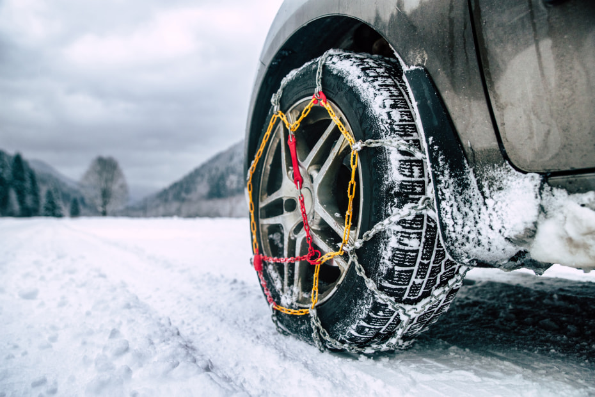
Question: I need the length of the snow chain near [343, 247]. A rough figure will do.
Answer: Approximately 0.62 meters

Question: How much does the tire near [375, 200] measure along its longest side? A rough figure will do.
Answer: Approximately 0.63 meters

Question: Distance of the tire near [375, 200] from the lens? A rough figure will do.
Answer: Approximately 0.76 meters

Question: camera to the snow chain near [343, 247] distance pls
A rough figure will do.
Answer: Approximately 0.83 meters

